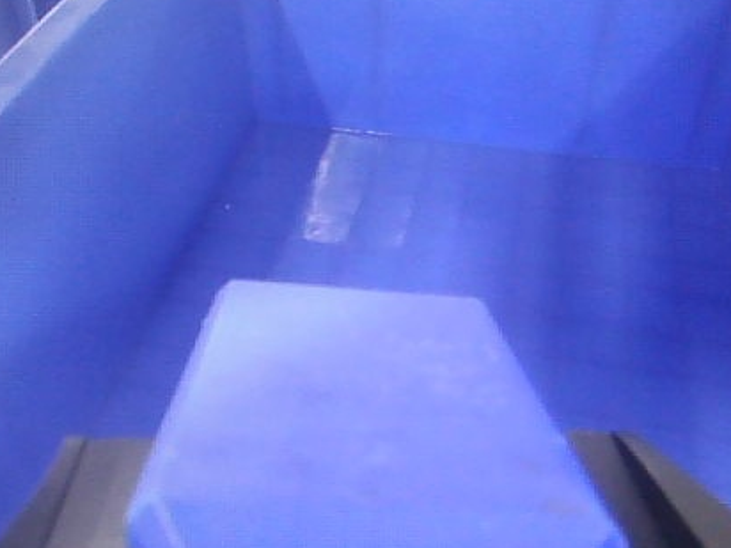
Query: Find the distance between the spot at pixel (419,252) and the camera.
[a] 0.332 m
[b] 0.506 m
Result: b
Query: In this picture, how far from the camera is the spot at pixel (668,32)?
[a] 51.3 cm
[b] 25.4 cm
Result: a
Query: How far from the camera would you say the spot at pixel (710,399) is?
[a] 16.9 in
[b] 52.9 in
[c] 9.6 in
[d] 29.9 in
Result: a
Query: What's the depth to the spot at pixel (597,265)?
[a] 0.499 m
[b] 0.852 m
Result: a
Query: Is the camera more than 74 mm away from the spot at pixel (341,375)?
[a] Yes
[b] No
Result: a
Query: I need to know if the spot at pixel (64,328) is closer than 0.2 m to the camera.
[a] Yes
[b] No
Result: b
